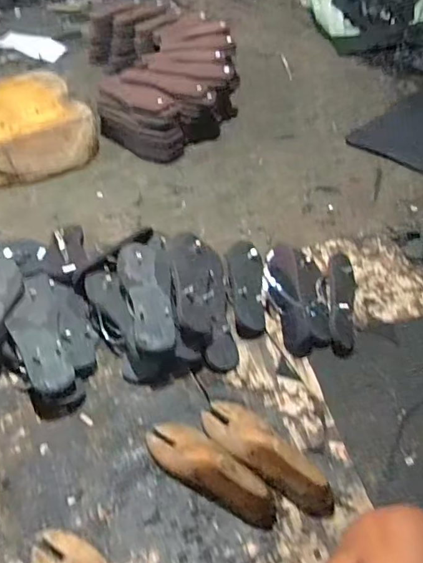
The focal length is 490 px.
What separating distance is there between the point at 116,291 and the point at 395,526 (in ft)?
2.051

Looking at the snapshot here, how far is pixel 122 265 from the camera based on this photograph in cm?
97.4

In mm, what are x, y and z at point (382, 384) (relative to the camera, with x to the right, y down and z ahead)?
(312, 187, 885)

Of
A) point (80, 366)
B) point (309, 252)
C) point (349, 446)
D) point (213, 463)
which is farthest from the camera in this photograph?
point (309, 252)

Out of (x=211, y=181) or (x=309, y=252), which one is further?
(x=211, y=181)

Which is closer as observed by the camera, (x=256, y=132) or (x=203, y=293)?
(x=203, y=293)

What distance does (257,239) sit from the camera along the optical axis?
121.6 centimetres

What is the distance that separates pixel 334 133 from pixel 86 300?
0.929m

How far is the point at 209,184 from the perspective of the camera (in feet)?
4.350

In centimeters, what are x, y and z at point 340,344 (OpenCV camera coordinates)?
(24.5, 11.9, 92.3)

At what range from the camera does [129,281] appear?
948 mm

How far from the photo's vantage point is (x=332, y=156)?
4.538ft

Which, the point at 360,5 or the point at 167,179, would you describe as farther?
the point at 360,5

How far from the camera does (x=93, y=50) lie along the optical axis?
1746 mm

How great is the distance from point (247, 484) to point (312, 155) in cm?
94.3

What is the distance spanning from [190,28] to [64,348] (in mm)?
1198

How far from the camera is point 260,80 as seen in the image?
5.712ft

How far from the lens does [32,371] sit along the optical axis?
2.862ft

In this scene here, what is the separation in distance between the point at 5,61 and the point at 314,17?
1.187m

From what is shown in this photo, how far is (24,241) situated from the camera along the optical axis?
117.9 cm

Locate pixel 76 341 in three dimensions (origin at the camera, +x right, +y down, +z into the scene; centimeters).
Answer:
(-25.1, 11.2, 93.8)

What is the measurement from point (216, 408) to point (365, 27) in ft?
5.144

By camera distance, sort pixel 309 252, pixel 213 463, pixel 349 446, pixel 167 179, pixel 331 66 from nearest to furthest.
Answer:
pixel 213 463, pixel 349 446, pixel 309 252, pixel 167 179, pixel 331 66
